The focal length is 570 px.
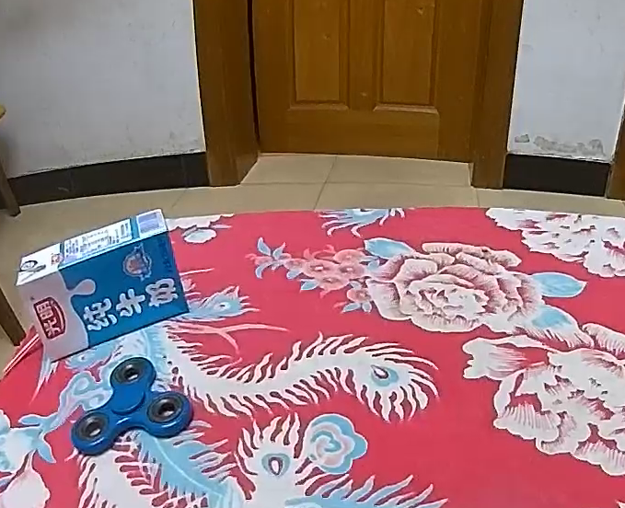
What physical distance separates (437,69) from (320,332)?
168.5 centimetres

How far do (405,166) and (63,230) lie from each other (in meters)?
1.222

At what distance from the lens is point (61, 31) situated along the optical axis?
1761 millimetres

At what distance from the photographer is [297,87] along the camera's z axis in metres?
2.024

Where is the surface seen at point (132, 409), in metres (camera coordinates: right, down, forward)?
(-0.104, 0.080, 0.298)

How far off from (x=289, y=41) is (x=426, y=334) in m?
1.807

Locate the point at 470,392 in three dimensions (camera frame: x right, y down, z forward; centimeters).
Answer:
(8.5, 7.5, 29.0)

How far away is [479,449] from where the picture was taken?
256 mm

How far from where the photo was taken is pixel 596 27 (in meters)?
1.449

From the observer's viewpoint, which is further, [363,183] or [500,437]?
[363,183]

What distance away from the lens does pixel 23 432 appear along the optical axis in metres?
0.307

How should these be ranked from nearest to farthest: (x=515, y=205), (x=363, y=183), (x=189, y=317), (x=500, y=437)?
(x=500, y=437) → (x=189, y=317) → (x=515, y=205) → (x=363, y=183)

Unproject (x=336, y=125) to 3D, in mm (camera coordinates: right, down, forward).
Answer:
(70, -468, 2042)

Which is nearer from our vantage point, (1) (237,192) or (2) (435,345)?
(2) (435,345)

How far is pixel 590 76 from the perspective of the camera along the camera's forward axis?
5.031 feet

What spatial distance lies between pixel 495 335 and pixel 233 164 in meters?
1.729

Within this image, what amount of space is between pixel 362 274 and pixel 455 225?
0.337 ft

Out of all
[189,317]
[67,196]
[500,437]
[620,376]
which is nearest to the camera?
[500,437]

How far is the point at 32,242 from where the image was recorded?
186.7cm

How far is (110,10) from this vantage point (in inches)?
67.12

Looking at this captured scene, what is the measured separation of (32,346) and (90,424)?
0.386ft

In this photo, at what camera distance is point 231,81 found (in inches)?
74.40

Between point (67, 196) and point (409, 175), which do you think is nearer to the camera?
point (409, 175)
